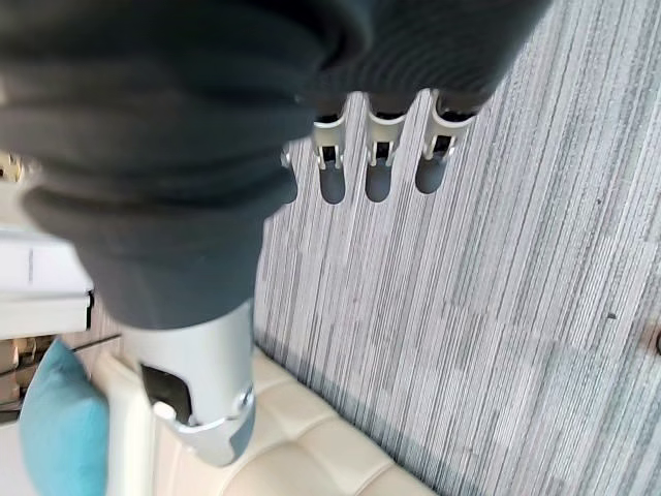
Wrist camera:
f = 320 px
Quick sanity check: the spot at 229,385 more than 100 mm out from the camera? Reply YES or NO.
NO
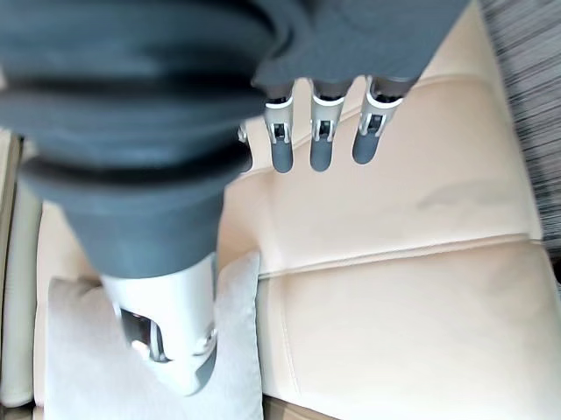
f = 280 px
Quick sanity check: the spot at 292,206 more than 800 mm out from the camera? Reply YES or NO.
NO
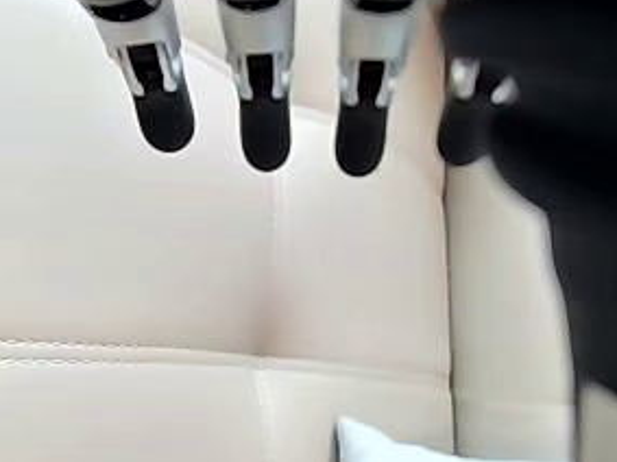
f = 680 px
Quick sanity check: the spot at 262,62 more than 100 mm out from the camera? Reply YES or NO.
YES
